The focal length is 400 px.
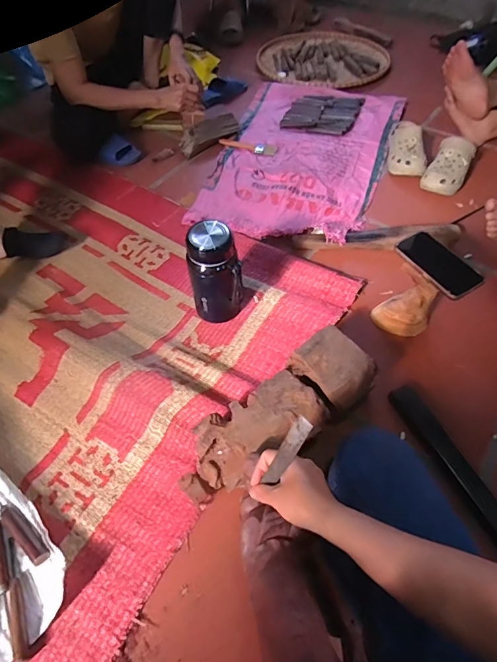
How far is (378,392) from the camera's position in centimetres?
78.1

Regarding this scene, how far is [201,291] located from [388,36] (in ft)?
5.125

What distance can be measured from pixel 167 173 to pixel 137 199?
13.3cm

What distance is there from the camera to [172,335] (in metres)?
0.839

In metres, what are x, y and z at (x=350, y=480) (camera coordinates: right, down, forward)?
(0.140, 0.205, 0.551)

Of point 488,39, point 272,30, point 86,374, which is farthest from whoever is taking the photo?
point 272,30

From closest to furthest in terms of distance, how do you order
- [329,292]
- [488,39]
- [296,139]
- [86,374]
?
[86,374] → [329,292] → [296,139] → [488,39]

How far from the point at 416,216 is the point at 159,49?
3.147 ft

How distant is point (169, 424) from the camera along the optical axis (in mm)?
722

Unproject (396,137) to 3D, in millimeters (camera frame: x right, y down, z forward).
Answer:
(414, -539, 1124)

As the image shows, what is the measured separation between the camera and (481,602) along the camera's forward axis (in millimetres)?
340

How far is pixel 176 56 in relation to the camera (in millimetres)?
1264

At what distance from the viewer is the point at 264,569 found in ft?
1.542

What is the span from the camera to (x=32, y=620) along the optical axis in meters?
0.576

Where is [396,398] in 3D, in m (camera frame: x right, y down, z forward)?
(0.268, 0.121, 0.727)

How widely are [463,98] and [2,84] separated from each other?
1.495 m

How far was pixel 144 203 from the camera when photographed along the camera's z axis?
109.7 centimetres

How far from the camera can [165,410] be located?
732mm

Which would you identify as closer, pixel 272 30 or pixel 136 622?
pixel 136 622

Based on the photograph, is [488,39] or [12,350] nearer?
[12,350]

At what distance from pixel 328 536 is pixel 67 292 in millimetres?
758

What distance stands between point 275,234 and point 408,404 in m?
0.498

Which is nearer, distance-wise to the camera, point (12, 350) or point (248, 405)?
point (248, 405)
